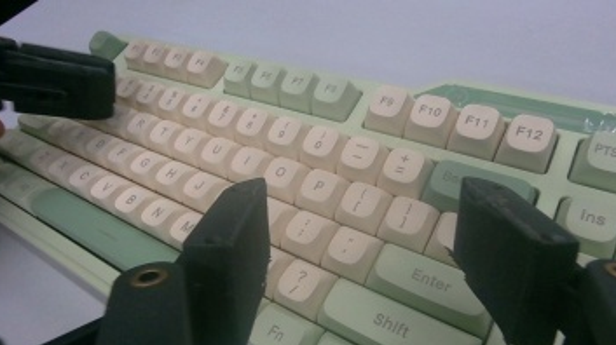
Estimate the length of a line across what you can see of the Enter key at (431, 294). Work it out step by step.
True span ≈ 1.6 cm
Edges: (424, 311), (445, 265)
Span in pixels = √((445 − 424)² + (311 − 265)²) = 51 px
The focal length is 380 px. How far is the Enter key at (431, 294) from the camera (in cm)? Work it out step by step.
Distance from the camera = focal length × true span ÷ span in pixels = 380 × 1.6 ÷ 51 = 11.9 cm
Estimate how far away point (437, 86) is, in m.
0.169
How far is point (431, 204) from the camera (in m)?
0.139
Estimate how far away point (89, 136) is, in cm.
20.3
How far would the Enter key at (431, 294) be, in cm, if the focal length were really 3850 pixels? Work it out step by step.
Distance from the camera = focal length × true span ÷ span in pixels = 3850 × 1.6 ÷ 51 = 120.8 cm
